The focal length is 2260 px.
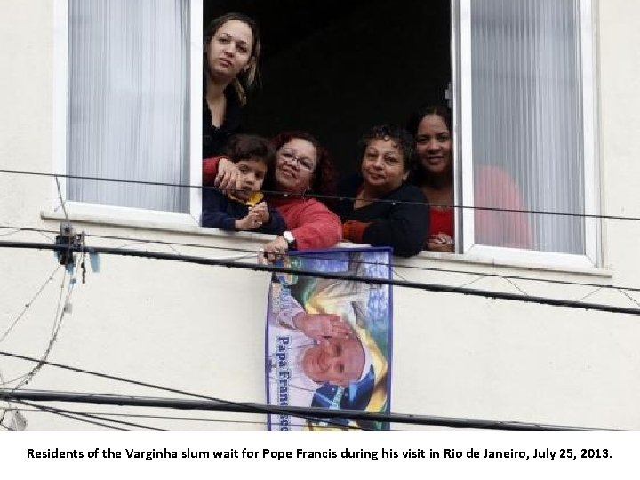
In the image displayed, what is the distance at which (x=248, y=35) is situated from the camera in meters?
16.7

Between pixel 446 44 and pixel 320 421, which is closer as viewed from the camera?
pixel 320 421

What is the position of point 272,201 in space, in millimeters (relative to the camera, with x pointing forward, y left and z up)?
(16484, 347, 282)

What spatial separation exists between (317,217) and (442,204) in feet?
3.66

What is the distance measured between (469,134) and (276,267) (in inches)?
85.7

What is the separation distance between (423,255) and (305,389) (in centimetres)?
143

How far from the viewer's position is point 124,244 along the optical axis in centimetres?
1561

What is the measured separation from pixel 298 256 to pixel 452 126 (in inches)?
76.0

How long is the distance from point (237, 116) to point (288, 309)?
189 centimetres

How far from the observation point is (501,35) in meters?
17.3

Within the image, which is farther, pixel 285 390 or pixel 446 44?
pixel 446 44

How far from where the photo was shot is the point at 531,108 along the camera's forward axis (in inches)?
680

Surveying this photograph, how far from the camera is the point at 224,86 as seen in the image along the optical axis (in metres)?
16.8

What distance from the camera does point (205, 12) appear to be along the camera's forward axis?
69.3 feet

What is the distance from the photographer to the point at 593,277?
1695 cm

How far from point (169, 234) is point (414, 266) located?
1861 millimetres

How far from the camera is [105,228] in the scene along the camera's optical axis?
15617mm

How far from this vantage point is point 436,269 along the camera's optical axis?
1648cm

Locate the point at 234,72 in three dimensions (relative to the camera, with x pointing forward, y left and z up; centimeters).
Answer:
(1666, 63, 124)

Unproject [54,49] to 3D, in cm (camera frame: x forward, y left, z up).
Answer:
(1580, 186, 133)

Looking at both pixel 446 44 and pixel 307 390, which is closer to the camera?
pixel 307 390
